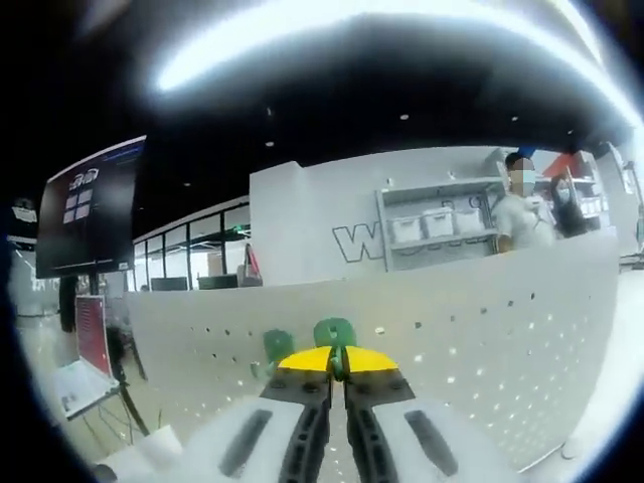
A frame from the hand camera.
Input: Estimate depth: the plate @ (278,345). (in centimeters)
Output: 14.6 centimeters
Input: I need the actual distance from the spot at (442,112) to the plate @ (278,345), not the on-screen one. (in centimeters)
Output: 290.0 centimeters
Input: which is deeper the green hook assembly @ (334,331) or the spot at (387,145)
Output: the spot at (387,145)
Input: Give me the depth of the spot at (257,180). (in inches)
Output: 111.5 inches
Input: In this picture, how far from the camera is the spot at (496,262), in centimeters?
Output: 12.0 centimeters
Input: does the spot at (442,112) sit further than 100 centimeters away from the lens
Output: yes
